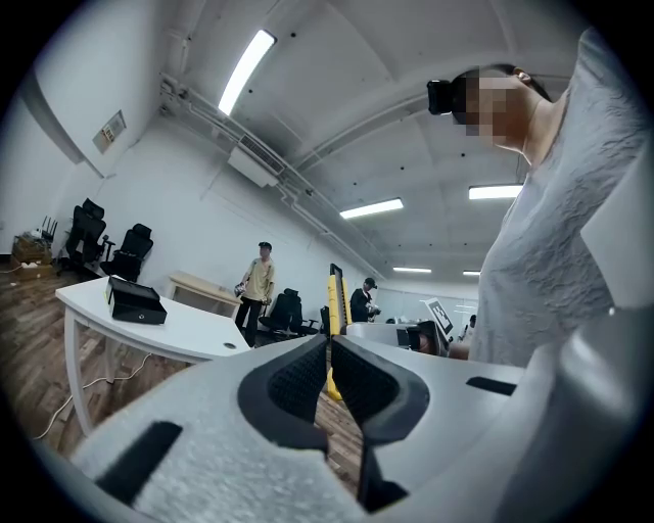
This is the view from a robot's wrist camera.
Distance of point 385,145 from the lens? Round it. 197 cm
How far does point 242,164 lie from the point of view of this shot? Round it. 215 cm
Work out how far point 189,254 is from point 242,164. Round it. 172 cm
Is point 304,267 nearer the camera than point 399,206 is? nope
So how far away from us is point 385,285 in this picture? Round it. 562 cm
